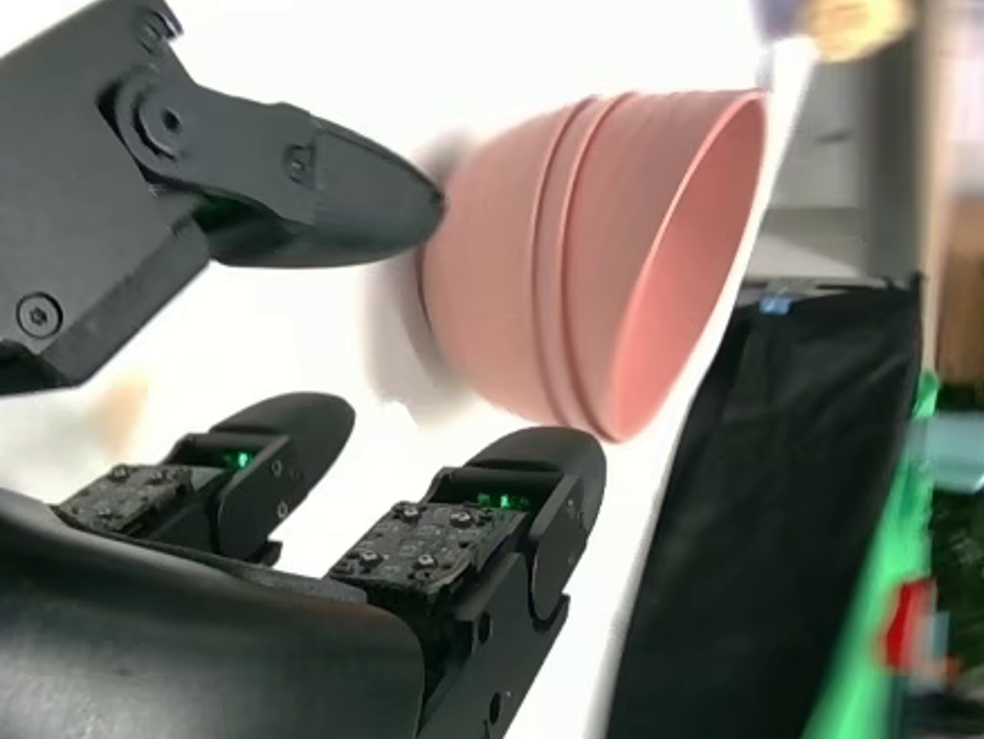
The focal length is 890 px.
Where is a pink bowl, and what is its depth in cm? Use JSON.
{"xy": [663, 201], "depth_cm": 25.8}
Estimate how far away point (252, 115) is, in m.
0.103
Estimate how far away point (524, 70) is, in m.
0.400
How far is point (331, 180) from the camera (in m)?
0.115
